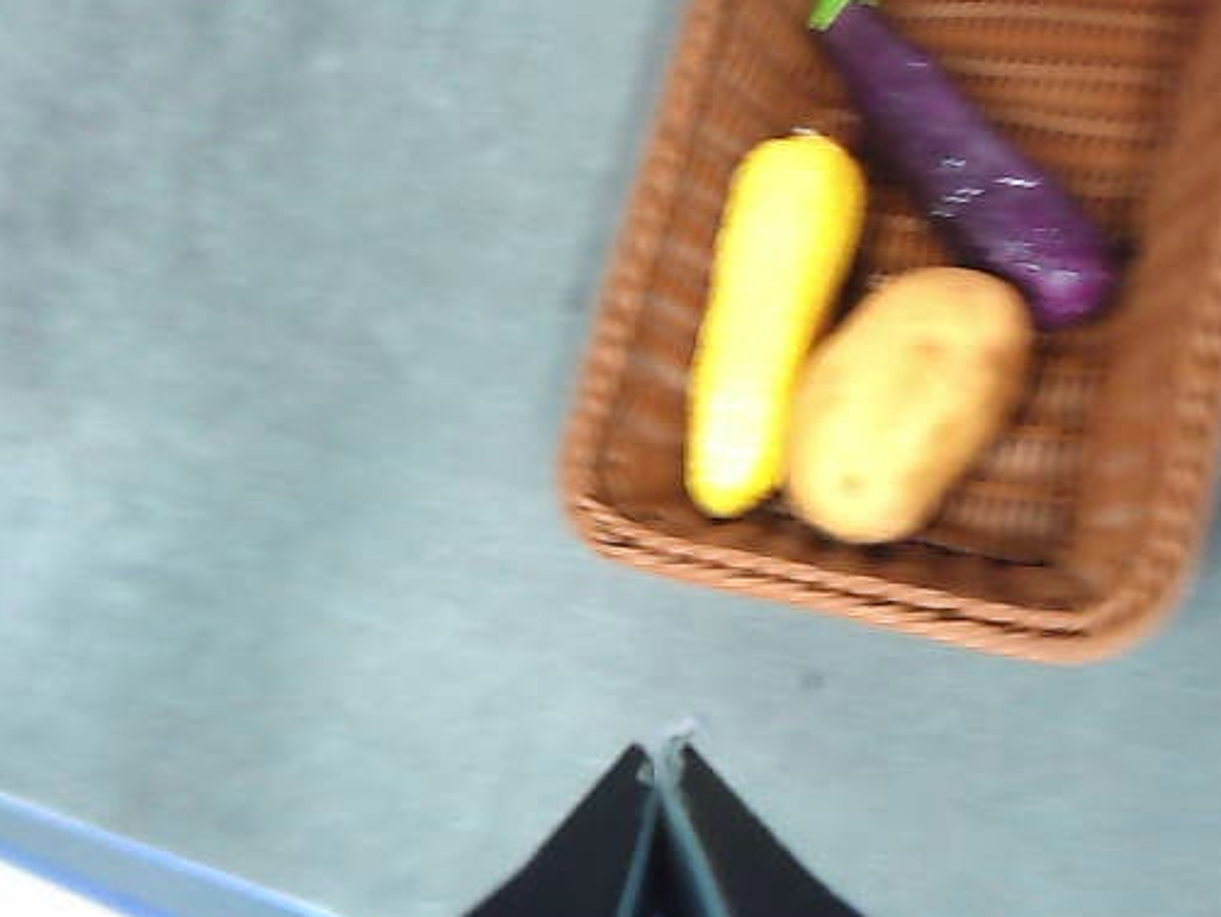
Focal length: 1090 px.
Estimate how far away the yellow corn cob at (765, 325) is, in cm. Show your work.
Physical size ≈ 13.1 cm
Opposite edges: (718, 516), (814, 134)
Apparent size = √((814 − 718)² + (516 − 134)²) = 394 px
Depth = focal length × physical size / apparent size = 1090 × 13.1 / 394 = 36.2 cm
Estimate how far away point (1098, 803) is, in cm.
35.3
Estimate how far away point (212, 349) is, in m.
0.48
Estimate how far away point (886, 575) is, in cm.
33.0
